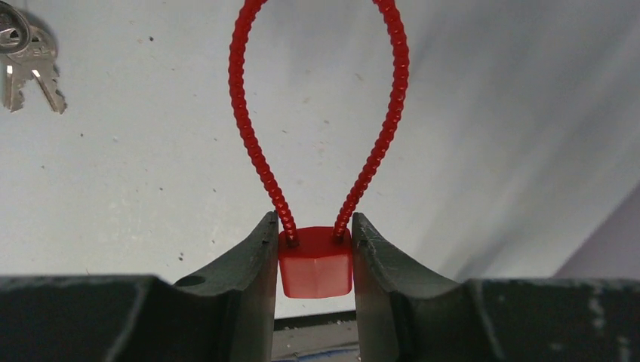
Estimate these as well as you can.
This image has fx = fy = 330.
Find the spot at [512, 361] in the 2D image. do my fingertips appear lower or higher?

Higher

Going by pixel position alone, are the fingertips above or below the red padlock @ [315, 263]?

Above

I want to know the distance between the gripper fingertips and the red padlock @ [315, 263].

About 0.7 inches

